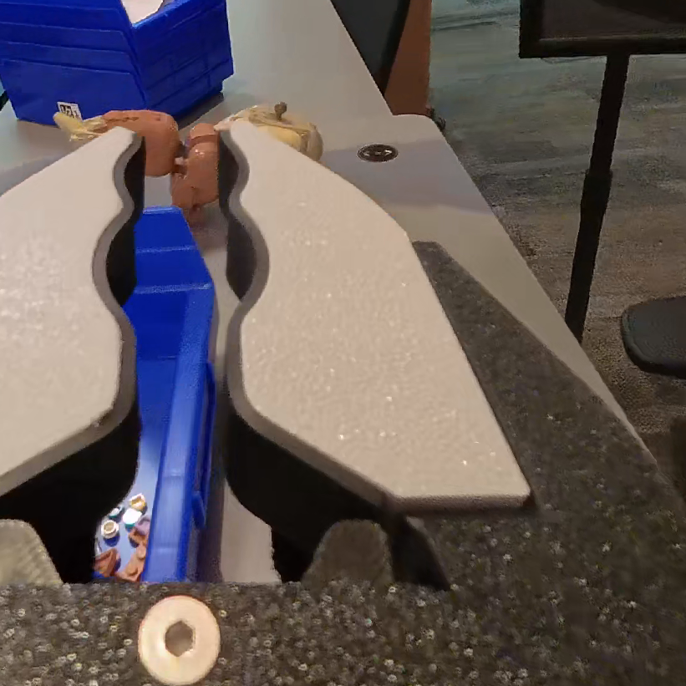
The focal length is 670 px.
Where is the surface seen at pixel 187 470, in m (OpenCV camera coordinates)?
(-0.069, 0.051, 0.300)

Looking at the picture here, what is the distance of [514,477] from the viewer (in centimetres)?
7.5

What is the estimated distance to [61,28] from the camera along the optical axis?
28.95 inches

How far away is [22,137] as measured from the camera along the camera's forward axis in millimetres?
844

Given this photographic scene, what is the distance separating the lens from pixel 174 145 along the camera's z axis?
1.588 ft

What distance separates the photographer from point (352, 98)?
35.26 inches

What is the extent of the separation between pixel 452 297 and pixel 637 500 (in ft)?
0.09

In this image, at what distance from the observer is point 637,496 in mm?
77

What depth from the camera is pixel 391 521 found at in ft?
0.23

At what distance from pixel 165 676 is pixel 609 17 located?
3.185 ft

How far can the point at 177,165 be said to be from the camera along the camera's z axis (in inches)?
19.89

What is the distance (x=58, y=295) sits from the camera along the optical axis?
0.08 metres

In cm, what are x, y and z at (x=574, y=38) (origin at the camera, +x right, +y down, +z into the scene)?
(28.7, -39.5, 87.8)

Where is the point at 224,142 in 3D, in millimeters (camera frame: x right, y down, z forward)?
(-21, -35, 112)
